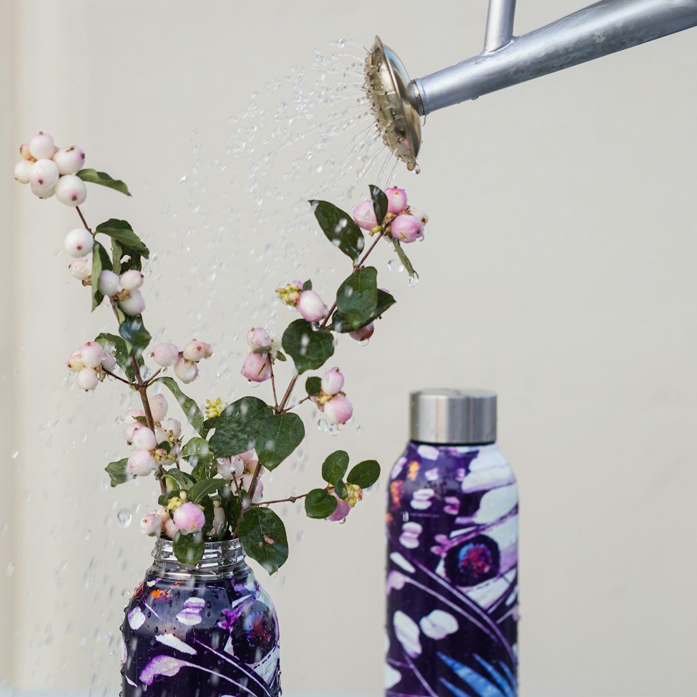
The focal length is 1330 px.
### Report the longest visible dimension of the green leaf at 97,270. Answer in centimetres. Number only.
3.1

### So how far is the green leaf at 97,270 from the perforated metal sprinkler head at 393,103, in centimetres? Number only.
16.0

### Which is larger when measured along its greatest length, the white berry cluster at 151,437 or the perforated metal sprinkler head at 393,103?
perforated metal sprinkler head

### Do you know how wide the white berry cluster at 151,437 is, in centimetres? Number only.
2.8

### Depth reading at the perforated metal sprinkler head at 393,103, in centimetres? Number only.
62.9

